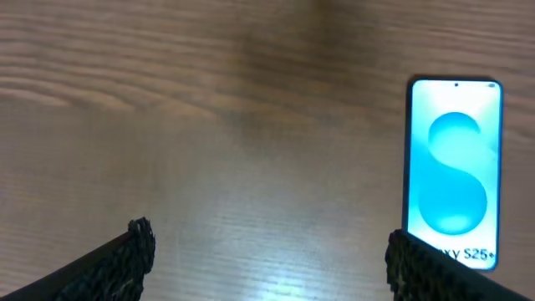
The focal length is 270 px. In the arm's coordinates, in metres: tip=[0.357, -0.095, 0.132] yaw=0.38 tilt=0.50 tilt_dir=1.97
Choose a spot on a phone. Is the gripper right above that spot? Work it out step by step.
Phone: at (452, 176)
Spot straight below the gripper: (269, 196)
Error right in the picture ≈ 0.152 m
Error up in the picture ≈ 0.020 m
Picture right, in the arm's axes = (cos(yaw), sin(yaw)) = (cos(0.38), sin(0.38)) = (0.929, 0.371)
Picture up, in the arm's axes = (-sin(yaw), cos(yaw)) = (-0.371, 0.929)
Move = error right * picture right + error up * picture up = 0.152 * (0.929, 0.371) + 0.020 * (-0.371, 0.929) = (0.134, 0.075) m
Goal = tip + move = (0.357, -0.095) + (0.134, 0.075) = (0.491, -0.020) m
Distance to move = sqrt(0.134^2 + 0.075^2) = 0.154 m
Lined up (within 0.02 m)? 0.154 >= 0.02, so no
